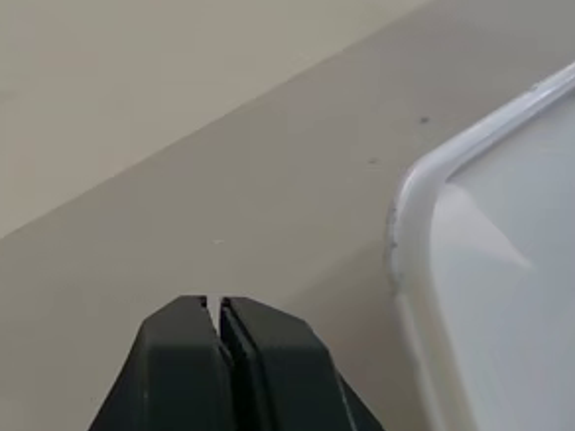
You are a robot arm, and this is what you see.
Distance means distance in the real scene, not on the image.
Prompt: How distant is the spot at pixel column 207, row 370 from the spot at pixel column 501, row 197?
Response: Between the spot at pixel column 501, row 197 and the spot at pixel column 207, row 370, the distance is 0.095 metres.

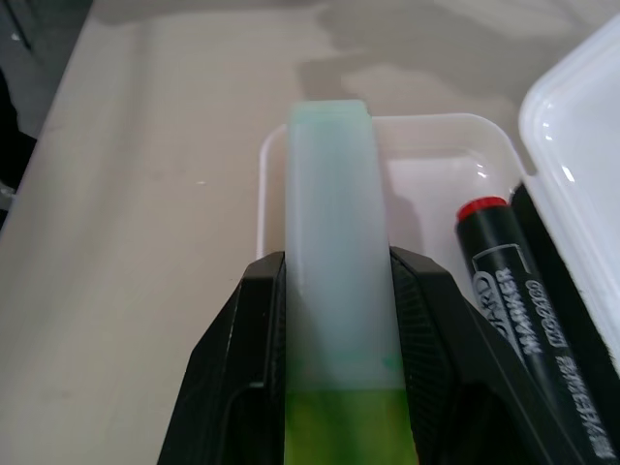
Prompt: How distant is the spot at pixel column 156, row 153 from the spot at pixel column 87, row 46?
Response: Between the spot at pixel column 87, row 46 and the spot at pixel column 156, row 153, the distance is 0.104 metres.

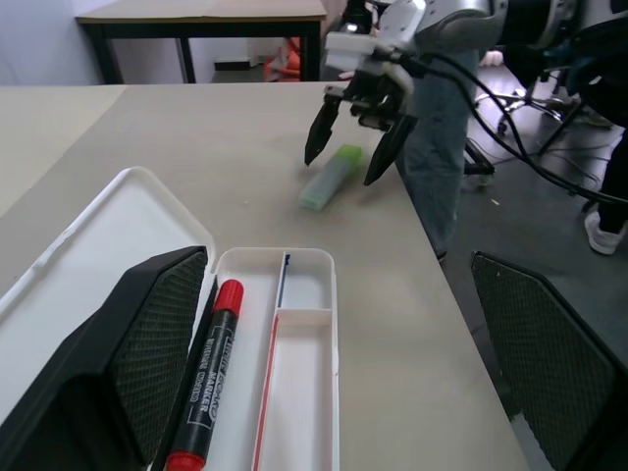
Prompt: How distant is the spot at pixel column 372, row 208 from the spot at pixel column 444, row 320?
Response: Between the spot at pixel column 444, row 320 and the spot at pixel column 372, row 208, the distance is 0.142 metres.

